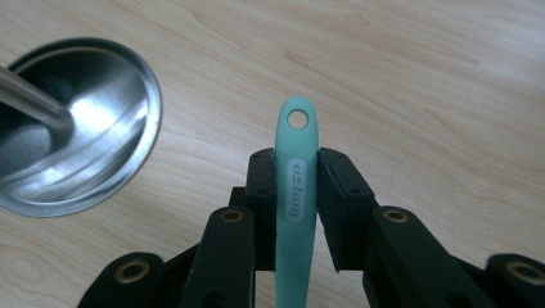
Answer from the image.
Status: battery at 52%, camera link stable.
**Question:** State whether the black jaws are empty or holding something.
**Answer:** The jaws are holding something.

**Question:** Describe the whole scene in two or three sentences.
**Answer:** Two black gripper jaws hold a teal handle with a round hole near its end, above a light wood-grain surface. At the left is a shiny, round metal container with a metal rod in it, partly cut off by the edge of the photo.

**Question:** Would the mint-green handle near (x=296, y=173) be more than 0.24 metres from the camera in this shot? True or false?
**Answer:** false

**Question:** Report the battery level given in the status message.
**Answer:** 52%

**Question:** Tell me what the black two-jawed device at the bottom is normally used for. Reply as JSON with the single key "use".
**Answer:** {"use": "gripping and holding objects"}

